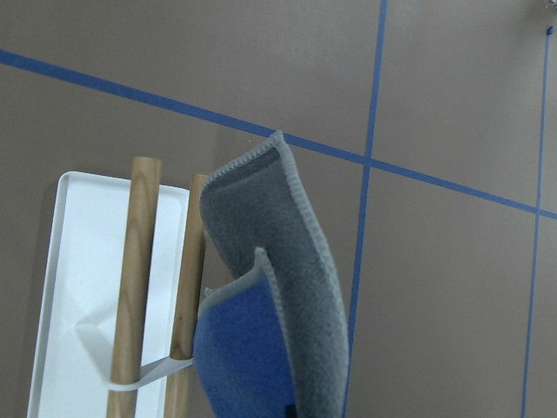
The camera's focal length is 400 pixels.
1. Say which is nearer to the lens: the dowel bars at 139,262 or the spot at pixel 391,89. Not visible? Then just say missing.
dowel bars at 139,262
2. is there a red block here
No
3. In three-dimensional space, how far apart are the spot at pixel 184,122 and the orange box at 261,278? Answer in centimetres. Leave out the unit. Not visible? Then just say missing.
missing
